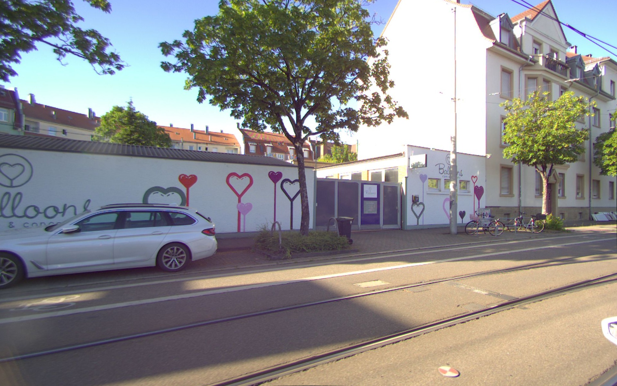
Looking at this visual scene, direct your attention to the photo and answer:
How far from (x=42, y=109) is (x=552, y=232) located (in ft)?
228

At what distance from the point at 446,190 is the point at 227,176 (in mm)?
12525

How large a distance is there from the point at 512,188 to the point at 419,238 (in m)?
13.2

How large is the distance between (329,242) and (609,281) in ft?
21.4

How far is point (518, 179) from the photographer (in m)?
22.1

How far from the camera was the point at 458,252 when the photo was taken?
9.68 m

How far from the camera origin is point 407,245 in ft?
36.8

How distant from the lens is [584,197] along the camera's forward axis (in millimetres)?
28025

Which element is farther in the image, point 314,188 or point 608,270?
point 314,188

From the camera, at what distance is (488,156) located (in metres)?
20.4

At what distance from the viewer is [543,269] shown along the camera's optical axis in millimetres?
7063

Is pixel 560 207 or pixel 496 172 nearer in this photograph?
pixel 496 172

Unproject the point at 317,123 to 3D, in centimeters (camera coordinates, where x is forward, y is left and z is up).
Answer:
(1202, -25, 263)

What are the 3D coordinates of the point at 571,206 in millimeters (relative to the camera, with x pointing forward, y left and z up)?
(26467, -21809, -856)

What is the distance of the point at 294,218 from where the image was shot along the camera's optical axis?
43.0ft

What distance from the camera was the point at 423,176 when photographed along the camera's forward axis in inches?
672

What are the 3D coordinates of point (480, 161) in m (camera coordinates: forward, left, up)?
(19.87, -10.69, 2.02)

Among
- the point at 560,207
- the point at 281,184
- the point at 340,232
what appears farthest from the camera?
the point at 560,207

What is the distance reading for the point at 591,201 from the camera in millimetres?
28794

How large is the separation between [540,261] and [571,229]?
13523 mm

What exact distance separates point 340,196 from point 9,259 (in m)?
11.2

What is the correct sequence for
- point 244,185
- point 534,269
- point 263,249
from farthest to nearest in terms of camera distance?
point 244,185 > point 263,249 > point 534,269
